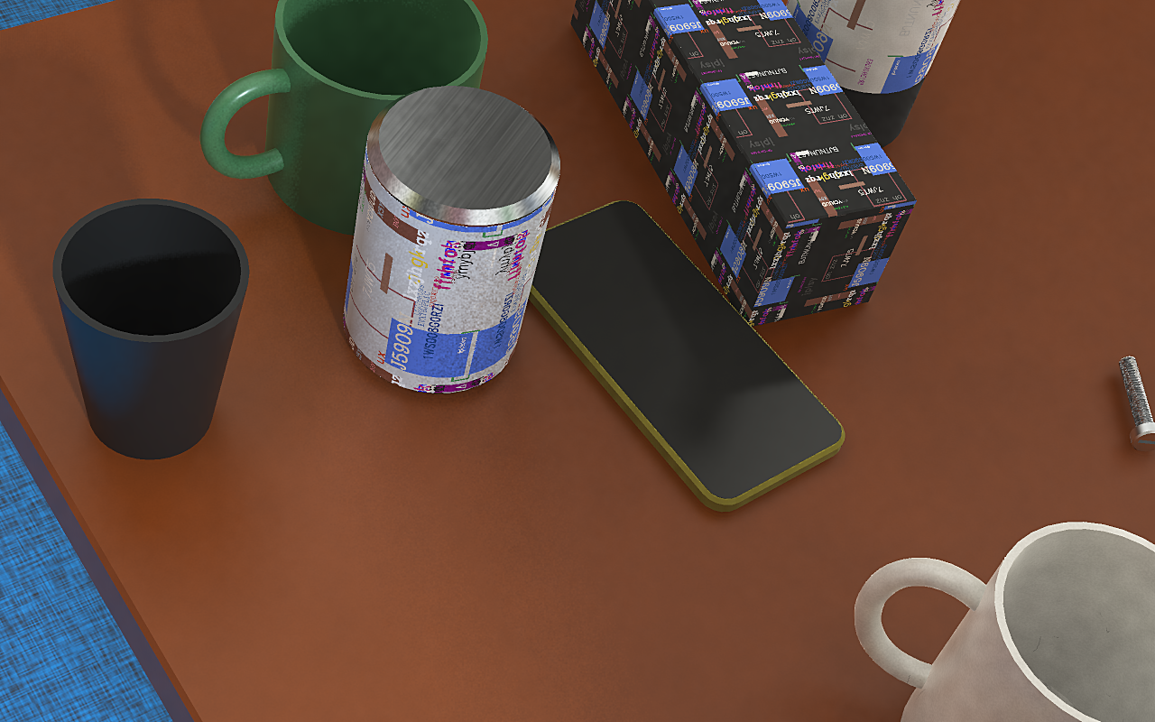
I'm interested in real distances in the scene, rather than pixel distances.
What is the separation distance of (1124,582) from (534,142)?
0.892ft

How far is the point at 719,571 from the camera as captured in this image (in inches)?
28.02

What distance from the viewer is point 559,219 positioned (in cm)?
81.7

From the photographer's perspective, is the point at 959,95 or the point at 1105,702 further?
the point at 959,95

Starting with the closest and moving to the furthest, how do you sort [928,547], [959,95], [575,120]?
[928,547], [575,120], [959,95]

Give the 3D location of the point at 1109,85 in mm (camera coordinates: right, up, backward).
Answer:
(283, 147, -957)

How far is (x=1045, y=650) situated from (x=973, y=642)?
3.40 inches

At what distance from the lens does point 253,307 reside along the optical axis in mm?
752

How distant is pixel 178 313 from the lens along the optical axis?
70.0 cm

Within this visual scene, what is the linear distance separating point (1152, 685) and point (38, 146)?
0.51 meters

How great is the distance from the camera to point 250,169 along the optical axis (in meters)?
0.77

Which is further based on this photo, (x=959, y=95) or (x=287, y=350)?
(x=959, y=95)

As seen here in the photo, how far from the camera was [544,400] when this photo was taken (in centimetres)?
75.0

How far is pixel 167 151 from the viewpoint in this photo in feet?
2.62

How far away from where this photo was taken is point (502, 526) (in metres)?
0.71

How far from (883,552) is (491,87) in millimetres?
299

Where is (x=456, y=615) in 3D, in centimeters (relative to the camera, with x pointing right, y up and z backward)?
(-4.6, -9.6, -67.6)

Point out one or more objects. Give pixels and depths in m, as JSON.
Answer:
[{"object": "box", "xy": [753, 148], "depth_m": 0.769}, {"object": "mug", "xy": [335, 114], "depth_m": 0.735}]
